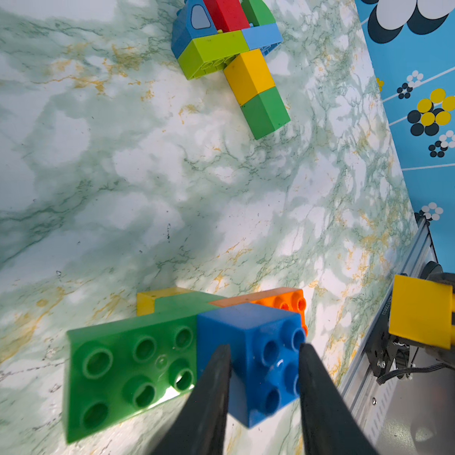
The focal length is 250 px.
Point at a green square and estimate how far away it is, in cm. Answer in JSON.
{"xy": [264, 111], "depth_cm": 26.5}
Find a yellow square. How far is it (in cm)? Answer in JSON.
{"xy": [248, 76], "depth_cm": 25.5}
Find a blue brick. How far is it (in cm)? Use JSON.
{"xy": [264, 334], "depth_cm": 9.8}
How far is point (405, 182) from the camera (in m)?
0.65
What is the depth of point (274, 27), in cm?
28.8
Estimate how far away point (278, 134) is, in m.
0.32
